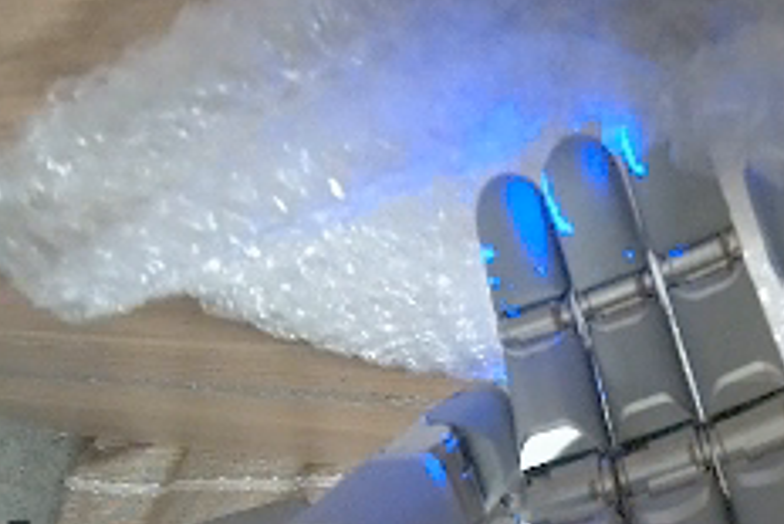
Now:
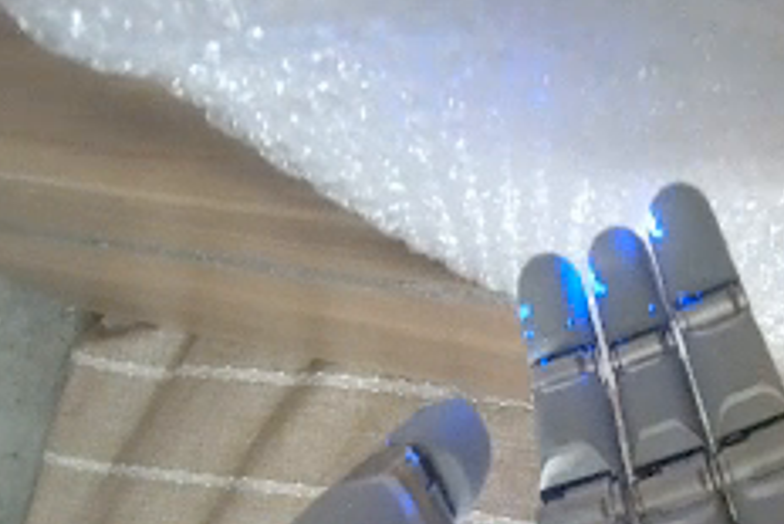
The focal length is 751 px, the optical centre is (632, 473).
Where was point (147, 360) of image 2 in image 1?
[141, 478]
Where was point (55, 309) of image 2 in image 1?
[48, 436]
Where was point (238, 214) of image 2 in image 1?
[226, 351]
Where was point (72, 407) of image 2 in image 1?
out of view
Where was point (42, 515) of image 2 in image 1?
out of view
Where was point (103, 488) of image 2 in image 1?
out of view
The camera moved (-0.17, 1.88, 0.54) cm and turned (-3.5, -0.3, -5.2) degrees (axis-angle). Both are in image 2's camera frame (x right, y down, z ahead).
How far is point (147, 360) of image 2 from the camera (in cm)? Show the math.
Same point in image 1: (141, 478)
Lens distortion: small, but non-square pixels can throw off triangulation
Depth by eye ≈ 83.5 cm
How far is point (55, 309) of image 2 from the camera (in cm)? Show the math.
Same point in image 1: (48, 436)
Lens distortion: small, but non-square pixels can throw off triangulation
Depth by eye ≈ 85.4 cm
